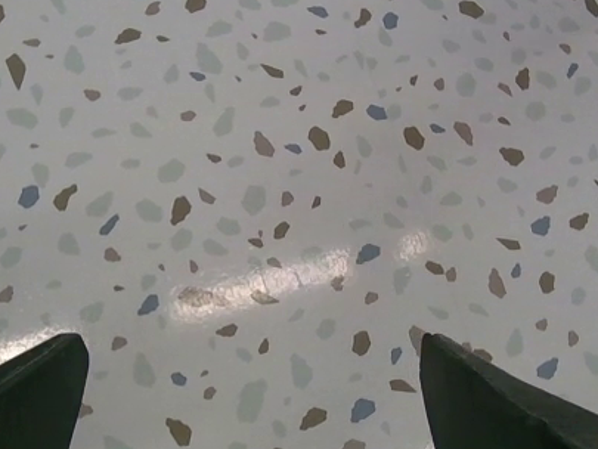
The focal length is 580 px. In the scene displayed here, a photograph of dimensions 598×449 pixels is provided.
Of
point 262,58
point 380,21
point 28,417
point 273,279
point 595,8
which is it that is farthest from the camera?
point 595,8

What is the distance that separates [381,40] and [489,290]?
0.20 metres

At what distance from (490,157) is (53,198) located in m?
0.31

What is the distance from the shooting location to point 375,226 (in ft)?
1.31

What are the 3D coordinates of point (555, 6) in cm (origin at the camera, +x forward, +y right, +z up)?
(48.9, 21.3, 18.0)

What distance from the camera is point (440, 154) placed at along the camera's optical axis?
16.78 inches

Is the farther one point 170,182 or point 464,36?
point 464,36

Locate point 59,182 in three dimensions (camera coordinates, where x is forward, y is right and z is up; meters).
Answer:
(0.368, -0.154, 0.027)

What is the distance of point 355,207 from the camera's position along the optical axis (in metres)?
0.40

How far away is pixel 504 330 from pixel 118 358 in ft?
0.84

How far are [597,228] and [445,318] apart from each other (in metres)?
0.14

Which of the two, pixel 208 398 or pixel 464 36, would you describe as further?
pixel 464 36

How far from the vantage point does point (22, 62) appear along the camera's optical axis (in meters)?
0.39

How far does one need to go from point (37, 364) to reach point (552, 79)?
458 mm

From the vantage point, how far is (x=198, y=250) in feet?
1.22

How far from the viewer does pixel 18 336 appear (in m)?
0.34

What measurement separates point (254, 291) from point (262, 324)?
2.1 cm

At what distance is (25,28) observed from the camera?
0.40 m

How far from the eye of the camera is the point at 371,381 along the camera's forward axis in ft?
1.20

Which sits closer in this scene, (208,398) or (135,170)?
(208,398)

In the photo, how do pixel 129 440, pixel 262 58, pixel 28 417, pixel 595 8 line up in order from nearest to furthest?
pixel 28 417
pixel 129 440
pixel 262 58
pixel 595 8

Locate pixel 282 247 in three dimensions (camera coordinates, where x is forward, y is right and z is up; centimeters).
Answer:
(38.3, -1.1, -1.6)

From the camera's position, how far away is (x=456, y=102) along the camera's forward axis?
1.452 ft
